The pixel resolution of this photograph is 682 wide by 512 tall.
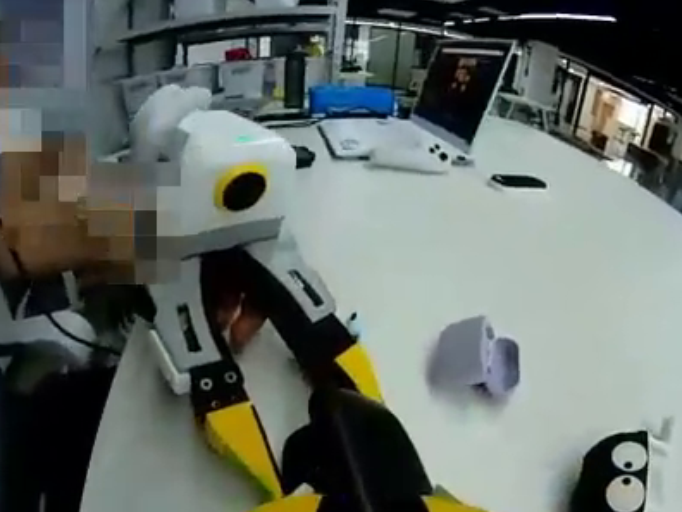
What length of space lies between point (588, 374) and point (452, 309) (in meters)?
0.118

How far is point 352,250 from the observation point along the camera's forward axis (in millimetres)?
337

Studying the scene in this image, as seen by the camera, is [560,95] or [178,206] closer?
[178,206]

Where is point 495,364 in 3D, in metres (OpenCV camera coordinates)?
(0.093, 0.064, 0.198)

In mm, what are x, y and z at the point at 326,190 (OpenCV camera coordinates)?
(-20, -86, 471)

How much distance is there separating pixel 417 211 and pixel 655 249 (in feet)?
1.356

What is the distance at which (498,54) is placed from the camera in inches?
21.47

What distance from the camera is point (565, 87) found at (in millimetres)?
4584

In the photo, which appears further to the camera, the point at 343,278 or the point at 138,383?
the point at 343,278

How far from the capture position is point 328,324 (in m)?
0.190

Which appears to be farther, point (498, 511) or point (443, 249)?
point (443, 249)

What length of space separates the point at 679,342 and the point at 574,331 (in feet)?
0.488

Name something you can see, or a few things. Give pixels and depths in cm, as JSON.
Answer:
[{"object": "dark phone", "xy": [519, 181], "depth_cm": 54.1}, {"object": "laptop", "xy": [434, 109], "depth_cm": 76.0}, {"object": "table", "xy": [598, 269], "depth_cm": 34.4}, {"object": "lavender case", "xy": [476, 357], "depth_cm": 18.6}]

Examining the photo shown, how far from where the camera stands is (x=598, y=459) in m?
0.129

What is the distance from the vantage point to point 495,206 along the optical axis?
46.6 cm

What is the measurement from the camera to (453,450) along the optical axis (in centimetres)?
16.5

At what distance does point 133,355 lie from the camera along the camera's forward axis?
0.715 feet

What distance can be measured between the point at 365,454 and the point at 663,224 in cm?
83.4
